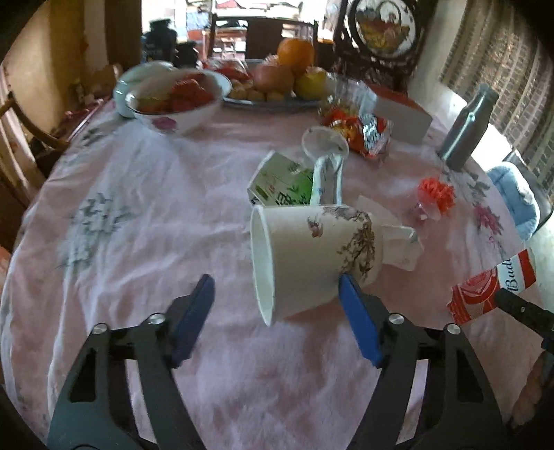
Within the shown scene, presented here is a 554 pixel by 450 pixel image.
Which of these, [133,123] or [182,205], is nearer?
[182,205]

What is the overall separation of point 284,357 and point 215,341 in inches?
1.99

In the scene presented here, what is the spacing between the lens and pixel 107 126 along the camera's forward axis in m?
0.260

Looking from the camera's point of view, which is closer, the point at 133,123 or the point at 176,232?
the point at 176,232

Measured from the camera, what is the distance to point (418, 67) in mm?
1064

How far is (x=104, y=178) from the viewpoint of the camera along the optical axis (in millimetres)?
200

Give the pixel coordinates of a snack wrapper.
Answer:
(364,132)

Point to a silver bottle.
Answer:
(467, 128)

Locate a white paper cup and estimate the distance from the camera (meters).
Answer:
[312, 256], 0.108 meters

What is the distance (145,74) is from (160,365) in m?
0.404

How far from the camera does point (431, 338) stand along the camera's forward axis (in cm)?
6.0

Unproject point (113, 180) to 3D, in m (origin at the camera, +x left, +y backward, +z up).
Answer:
(0.201, -0.200, 0.050)

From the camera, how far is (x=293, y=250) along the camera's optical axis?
10.4 centimetres

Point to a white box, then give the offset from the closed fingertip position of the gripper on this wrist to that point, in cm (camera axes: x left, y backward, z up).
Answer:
[402,114], offset (-23.0, -17.8, 23.1)

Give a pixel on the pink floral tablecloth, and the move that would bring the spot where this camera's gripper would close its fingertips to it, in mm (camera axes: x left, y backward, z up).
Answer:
(139,208), offset (140, -53, 48)

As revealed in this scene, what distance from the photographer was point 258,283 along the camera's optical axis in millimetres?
150

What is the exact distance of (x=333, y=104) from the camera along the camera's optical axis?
289 mm

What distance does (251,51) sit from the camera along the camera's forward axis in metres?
0.821

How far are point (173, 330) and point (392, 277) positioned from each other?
7.30 inches

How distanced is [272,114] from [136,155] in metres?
0.219

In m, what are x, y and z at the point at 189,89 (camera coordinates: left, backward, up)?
(0.127, -0.246, 0.190)

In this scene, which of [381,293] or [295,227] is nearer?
[295,227]
